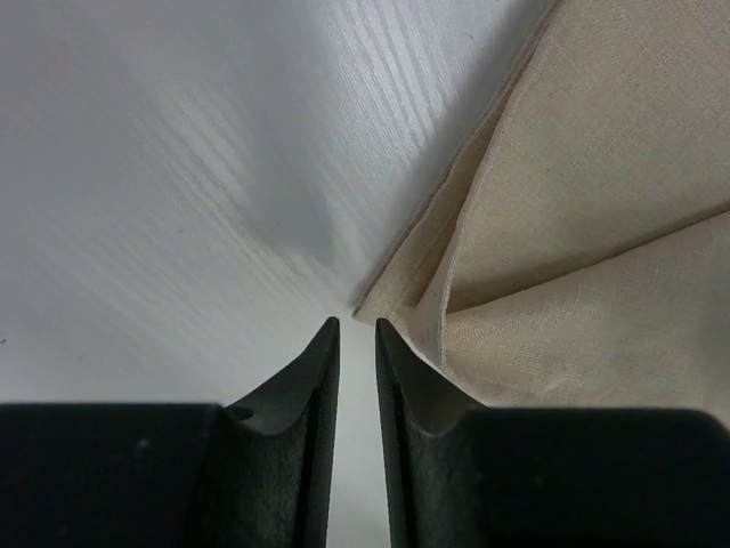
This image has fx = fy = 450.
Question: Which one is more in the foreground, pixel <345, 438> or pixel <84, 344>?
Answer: Going with pixel <84, 344>.

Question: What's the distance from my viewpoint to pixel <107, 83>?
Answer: Depth: 12.0 centimeters.

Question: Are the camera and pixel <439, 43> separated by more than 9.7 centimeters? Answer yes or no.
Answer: Yes

